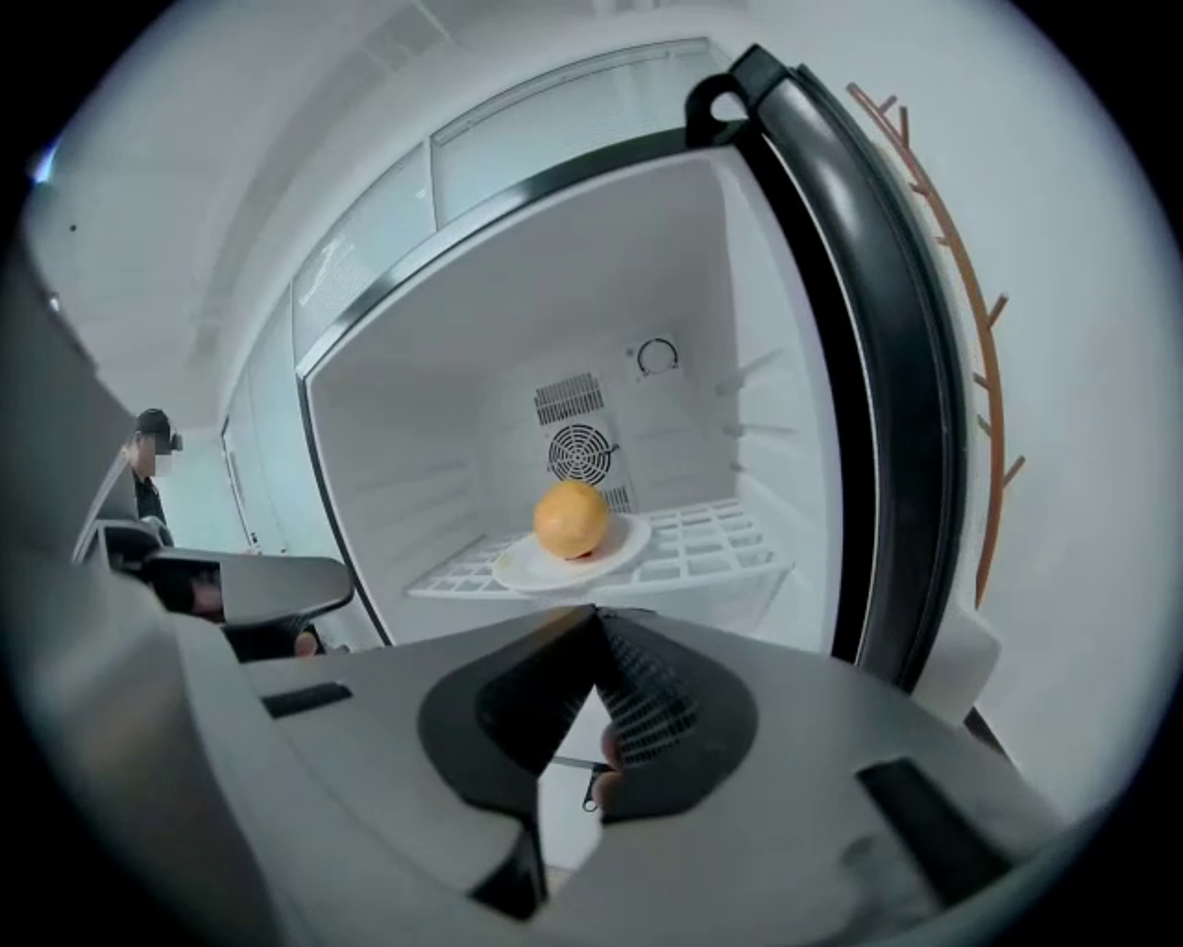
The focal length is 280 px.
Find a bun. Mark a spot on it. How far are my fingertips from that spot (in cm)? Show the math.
Where the fingertips would meet: pixel (575, 599), depth: about 10.7 cm
Bun: pixel (572, 518), depth: about 21.8 cm
Forward = object depth - fingertip depth = 21.8 - 10.7 = 11.1 cm
Right of the fingertips: about -1.0 cm
Down from the fingertips: about -1.3 cm
Straight-line distance = sqrt(forward^2 + right^2 + down^2) = sqrt(11.1^2 + (-1.0)^2 + (-1.3)^2) = 11.2 cm
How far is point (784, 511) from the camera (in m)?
0.157
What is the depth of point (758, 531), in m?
0.206
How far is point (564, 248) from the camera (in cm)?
14.4
